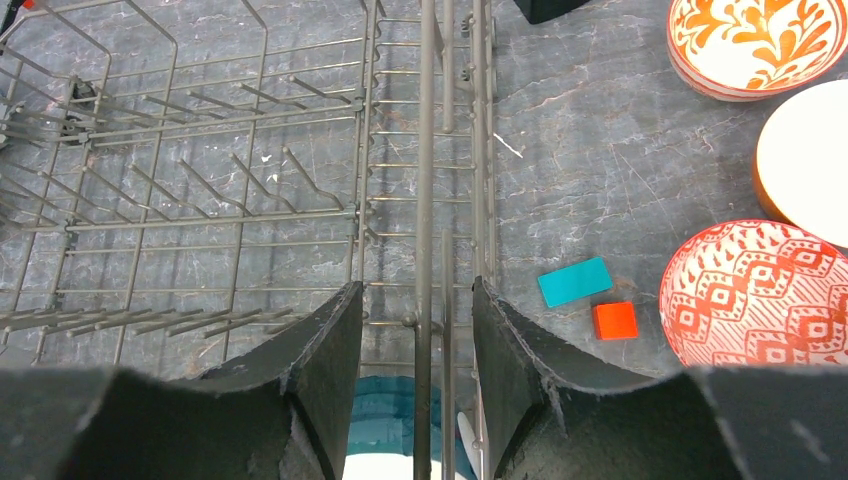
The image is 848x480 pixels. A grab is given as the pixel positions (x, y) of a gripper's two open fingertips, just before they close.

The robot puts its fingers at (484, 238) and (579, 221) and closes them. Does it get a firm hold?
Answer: No

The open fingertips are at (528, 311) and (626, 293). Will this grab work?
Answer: No

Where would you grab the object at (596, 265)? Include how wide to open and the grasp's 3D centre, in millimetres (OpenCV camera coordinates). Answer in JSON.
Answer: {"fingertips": [[525, 308], [620, 261]], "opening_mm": 83, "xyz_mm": [119, 34, 342]}

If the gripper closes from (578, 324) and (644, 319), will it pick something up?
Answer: Yes

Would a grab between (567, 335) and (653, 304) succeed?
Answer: Yes

